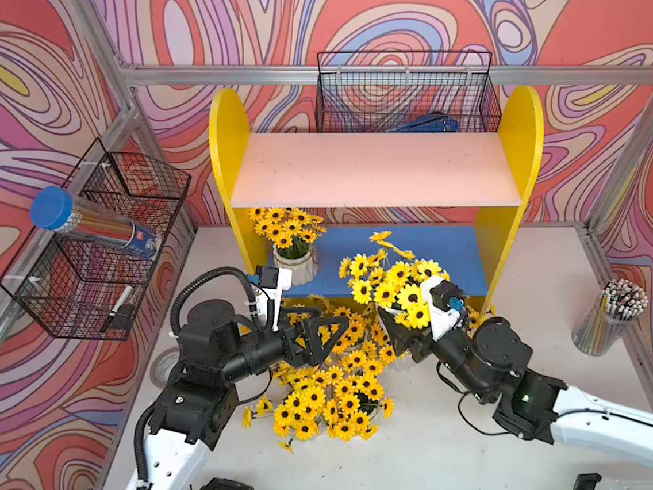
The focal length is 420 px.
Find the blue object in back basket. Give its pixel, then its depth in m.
(438, 122), 0.898 m
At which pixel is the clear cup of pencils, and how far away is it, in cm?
(618, 305), 83.7 cm
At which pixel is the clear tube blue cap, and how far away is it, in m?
(54, 209), 0.640 m
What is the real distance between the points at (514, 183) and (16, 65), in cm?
82.6
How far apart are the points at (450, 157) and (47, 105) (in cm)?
71.0
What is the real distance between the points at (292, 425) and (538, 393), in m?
0.416
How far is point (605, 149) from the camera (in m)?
1.086
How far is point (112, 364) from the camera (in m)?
0.899
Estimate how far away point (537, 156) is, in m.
0.651
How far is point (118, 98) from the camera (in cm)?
92.0
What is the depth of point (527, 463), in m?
0.829
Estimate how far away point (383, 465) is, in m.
0.833
